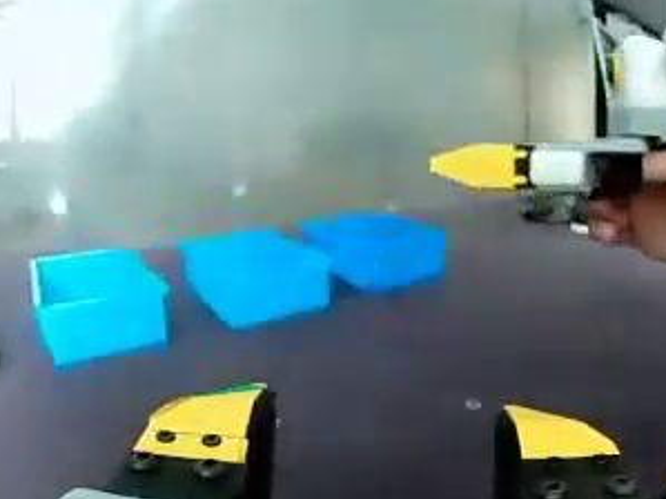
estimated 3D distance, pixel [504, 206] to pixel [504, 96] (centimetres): 30
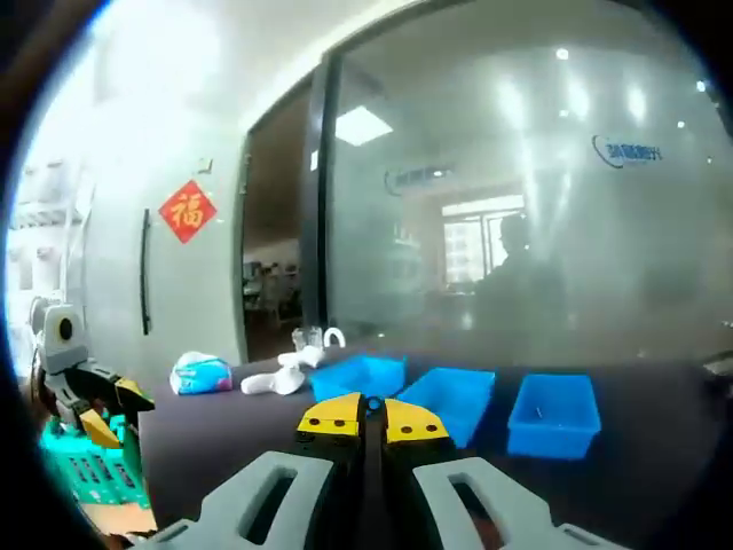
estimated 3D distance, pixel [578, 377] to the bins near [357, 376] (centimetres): 44
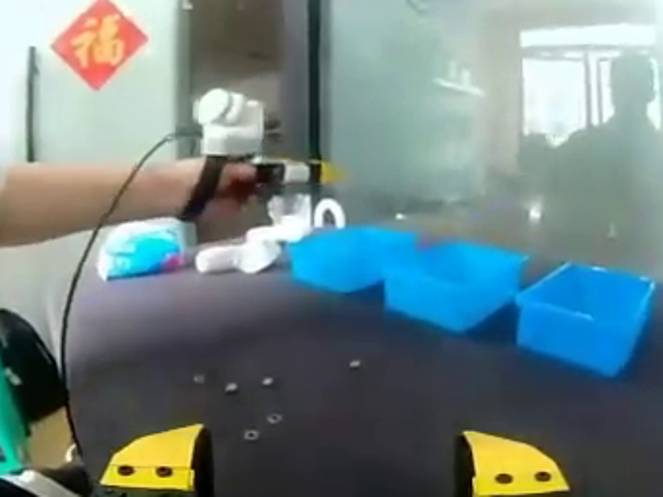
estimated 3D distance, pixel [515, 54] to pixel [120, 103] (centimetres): 159
